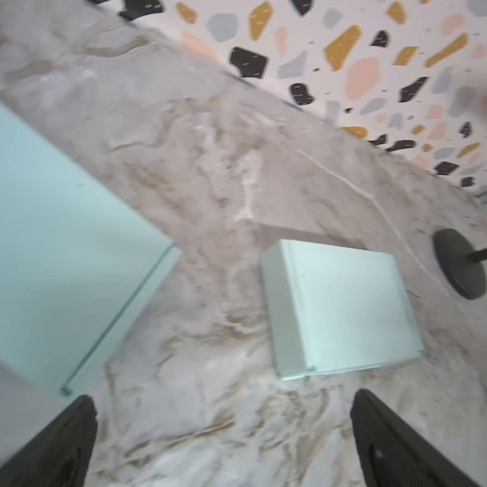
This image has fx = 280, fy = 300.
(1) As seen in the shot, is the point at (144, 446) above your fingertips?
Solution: No.
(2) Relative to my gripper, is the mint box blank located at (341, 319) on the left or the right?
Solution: Right, that's it.
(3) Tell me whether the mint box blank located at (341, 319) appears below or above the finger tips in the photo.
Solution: The mint box blank located at (341, 319) appears above the finger tips in the photo.
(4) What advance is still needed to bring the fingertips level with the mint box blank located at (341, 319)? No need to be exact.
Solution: Estimated 0.13 m.
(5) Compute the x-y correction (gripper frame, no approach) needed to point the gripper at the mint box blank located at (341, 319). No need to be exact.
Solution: It's 0.11 m to the right and 0.07 m down in the gripper's frame.
